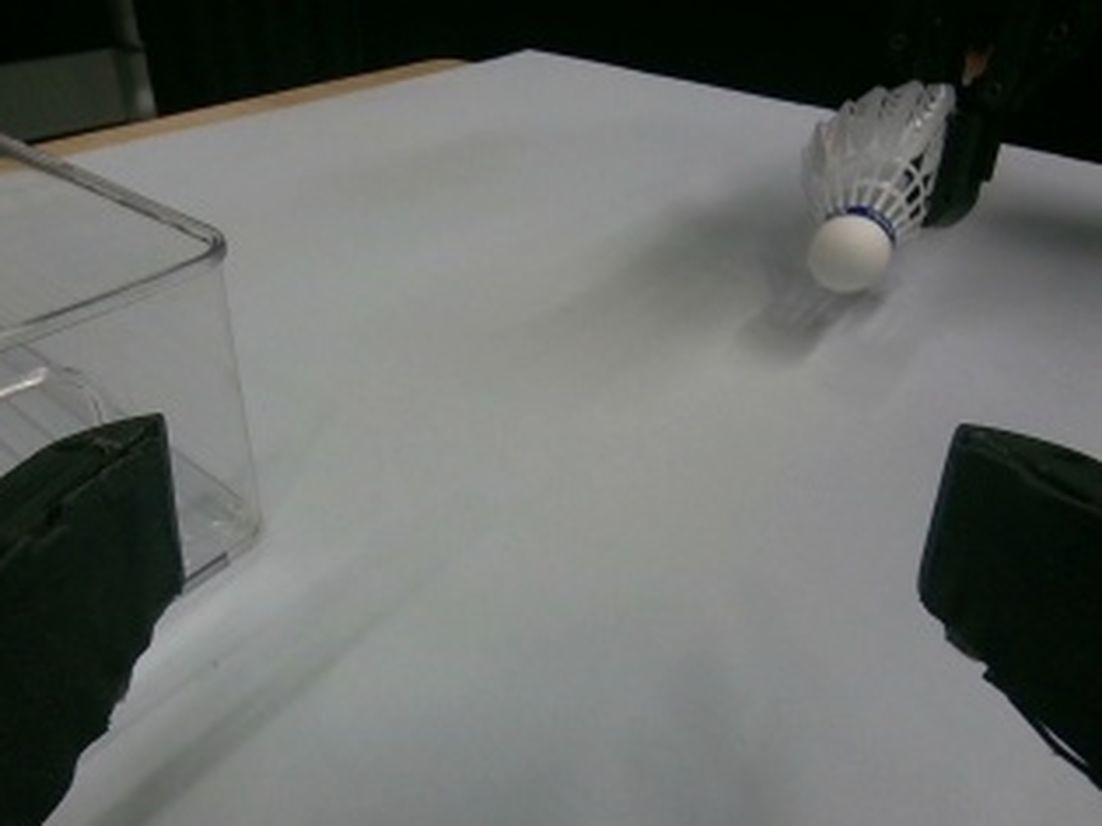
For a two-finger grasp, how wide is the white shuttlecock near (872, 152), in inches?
1.7 inches
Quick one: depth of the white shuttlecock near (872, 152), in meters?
0.269 meters
